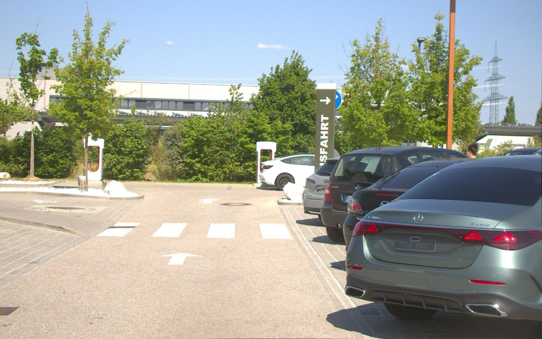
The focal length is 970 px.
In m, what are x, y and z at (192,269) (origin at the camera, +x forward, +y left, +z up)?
(12.41, 0.99, -1.31)

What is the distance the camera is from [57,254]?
1426 centimetres

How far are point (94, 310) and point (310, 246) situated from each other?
658 centimetres

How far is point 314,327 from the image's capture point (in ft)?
27.6

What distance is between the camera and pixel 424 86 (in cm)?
2705

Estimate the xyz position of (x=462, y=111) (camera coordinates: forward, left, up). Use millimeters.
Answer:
(27226, -5453, 1519)

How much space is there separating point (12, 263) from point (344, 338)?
21.4ft

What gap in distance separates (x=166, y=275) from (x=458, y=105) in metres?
16.5

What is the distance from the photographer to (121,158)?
4149 centimetres

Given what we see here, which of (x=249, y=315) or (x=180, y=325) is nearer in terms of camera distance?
(x=180, y=325)

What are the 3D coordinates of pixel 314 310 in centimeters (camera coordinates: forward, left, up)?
(929, -44, -138)

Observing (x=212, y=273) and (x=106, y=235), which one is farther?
(x=106, y=235)

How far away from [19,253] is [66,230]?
12.4ft

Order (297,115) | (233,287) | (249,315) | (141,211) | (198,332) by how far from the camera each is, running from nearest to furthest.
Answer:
(198,332), (249,315), (233,287), (141,211), (297,115)

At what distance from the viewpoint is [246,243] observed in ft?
51.7

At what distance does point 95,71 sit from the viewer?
88.0 ft

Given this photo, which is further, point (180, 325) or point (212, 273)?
point (212, 273)

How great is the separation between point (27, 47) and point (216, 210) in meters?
19.9

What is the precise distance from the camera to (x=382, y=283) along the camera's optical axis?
761 cm

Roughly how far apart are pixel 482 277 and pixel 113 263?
22.7ft

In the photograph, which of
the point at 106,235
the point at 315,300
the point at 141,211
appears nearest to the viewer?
the point at 315,300

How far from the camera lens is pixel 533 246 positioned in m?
6.97

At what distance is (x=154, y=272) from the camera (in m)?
12.0
